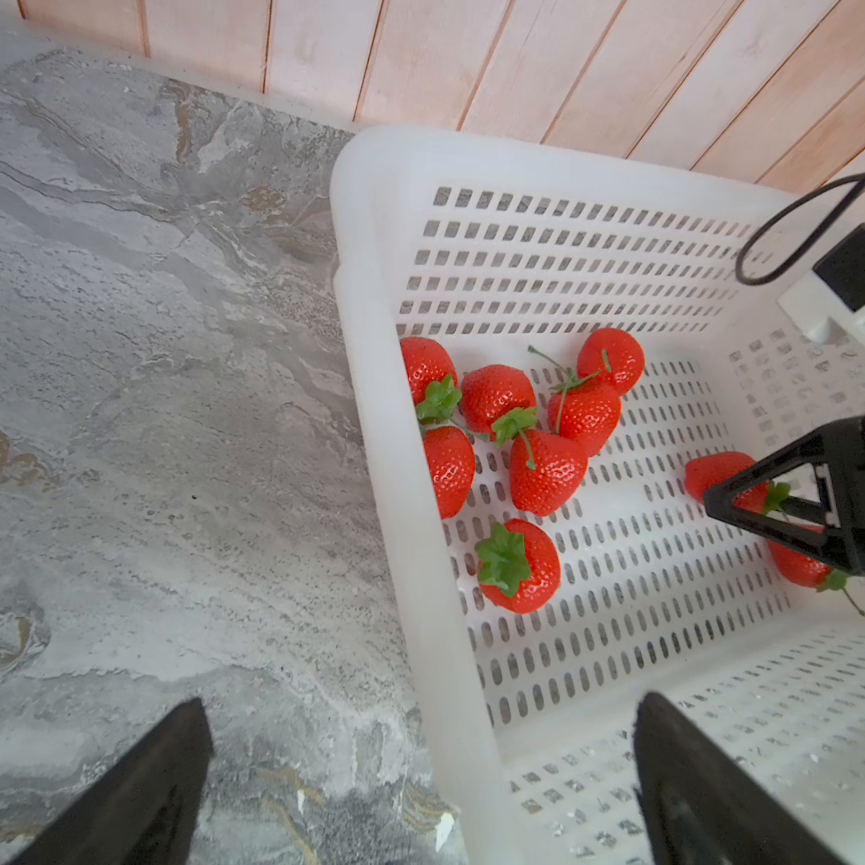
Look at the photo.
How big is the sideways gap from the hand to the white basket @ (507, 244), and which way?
4.1 cm to the right
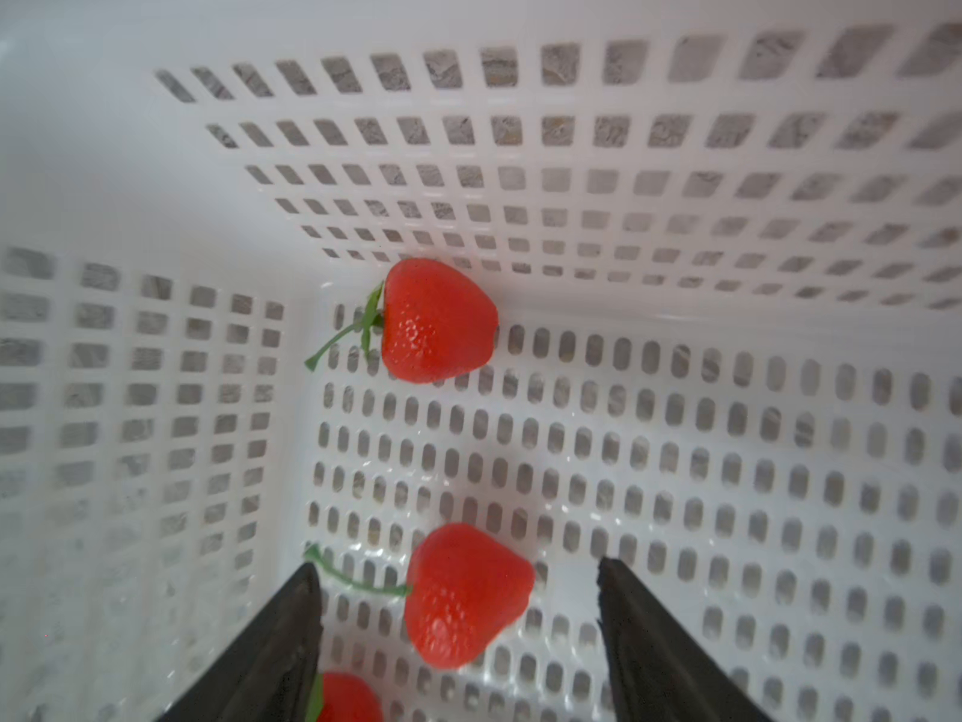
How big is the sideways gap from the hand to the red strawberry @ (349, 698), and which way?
4.6 cm to the left
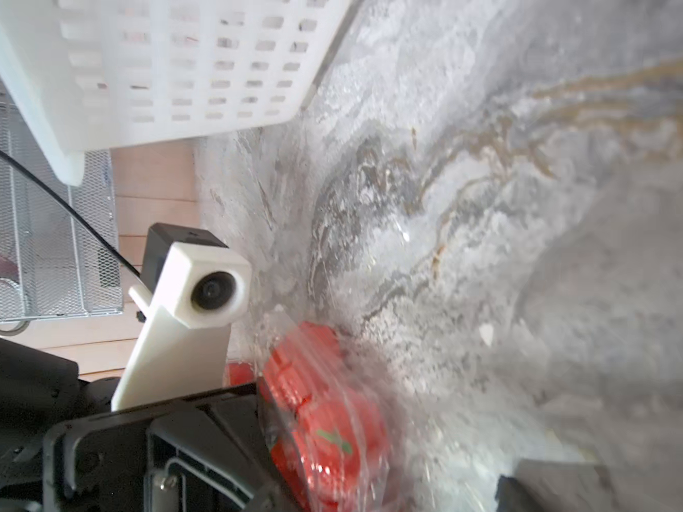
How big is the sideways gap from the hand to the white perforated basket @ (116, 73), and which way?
9.6 cm to the left
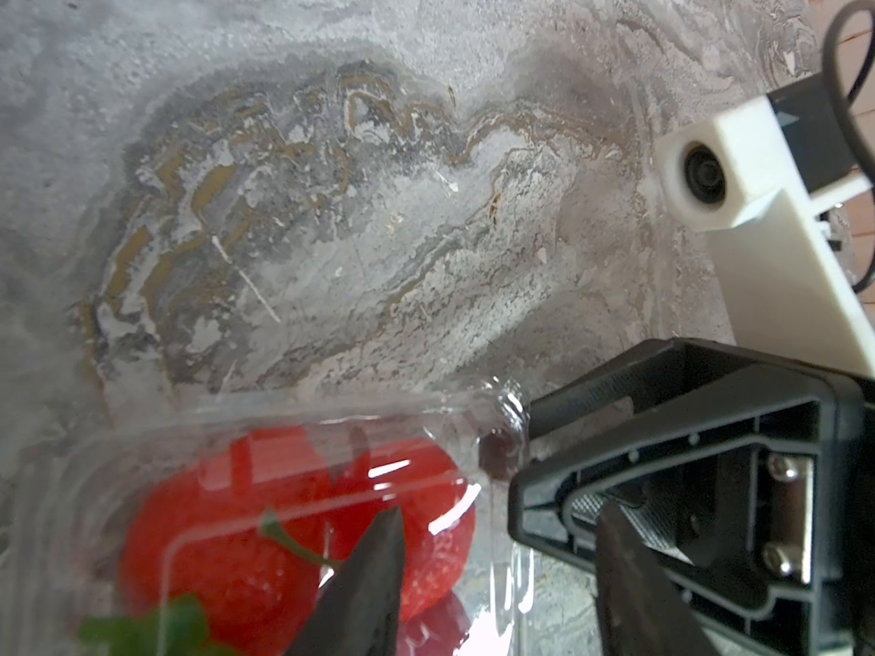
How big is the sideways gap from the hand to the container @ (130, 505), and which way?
8.2 cm to the left
